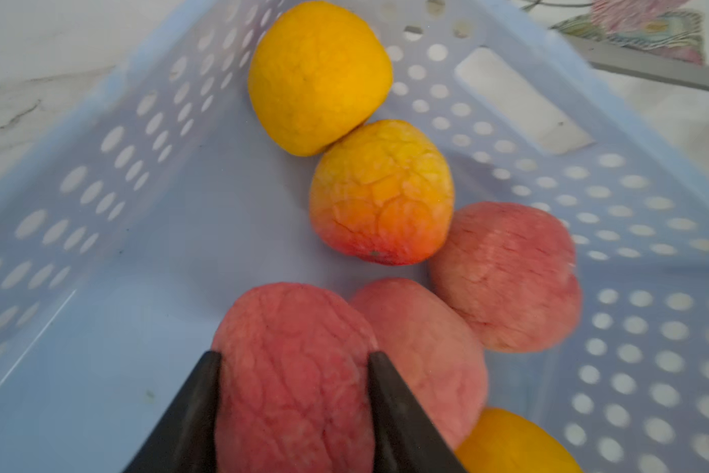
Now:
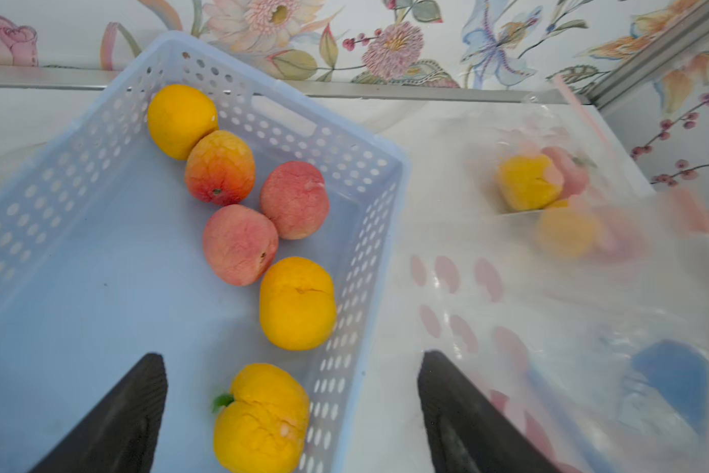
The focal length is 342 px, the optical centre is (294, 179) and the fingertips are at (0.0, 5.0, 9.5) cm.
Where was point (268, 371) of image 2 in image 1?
out of view
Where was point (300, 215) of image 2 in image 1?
[537, 336]
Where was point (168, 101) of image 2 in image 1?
[310, 44]
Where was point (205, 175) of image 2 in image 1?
[370, 227]
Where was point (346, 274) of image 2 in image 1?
[570, 425]
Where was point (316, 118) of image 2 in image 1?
[603, 129]
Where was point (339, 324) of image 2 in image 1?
out of view
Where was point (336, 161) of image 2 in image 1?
[584, 207]
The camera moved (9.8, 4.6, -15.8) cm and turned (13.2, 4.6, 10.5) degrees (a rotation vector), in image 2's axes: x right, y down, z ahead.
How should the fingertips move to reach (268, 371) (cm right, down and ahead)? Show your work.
In image 1: out of view, so can't triangulate
Estimated depth ~ 23.0 cm
Right of the camera ~ -1.7 cm
Down from the camera ~ 12.1 cm
From the fingertips = (right, down, depth) - fingertips = (-1.7, 12.1, 23.0) - (0.0, 5.0, 9.5) = (-1.7, 7.1, 13.5) cm
Between the fingers? no
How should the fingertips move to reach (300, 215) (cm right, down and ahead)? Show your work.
In image 1: (537, 336)
Lens distortion: small
Corrected for the turn = (537, 336) rotated by (-13.2, -4.6, -10.5) degrees = (558, 380)
Disparity in x = 558 - 300 = 258 px
Pixels from centre = 558 - 294 = 264 px
Depth = (focal length * move right - pixels from centre * move ahead) / disparity = (342 * 9.8 - 264 * (-15.8)) / 258 = (3351.6 - (-4171.2)) / 258 = 7522.8 / 258 = 29.2 cm
Right of the camera ~ 0.5 cm
Down from the camera ~ 2.8 cm
From the fingertips = (right, down, depth) - fingertips = (0.5, 2.8, 29.2) - (0.0, 5.0, 9.5) = (0.5, -2.2, 19.7) cm
Between the fingers? no
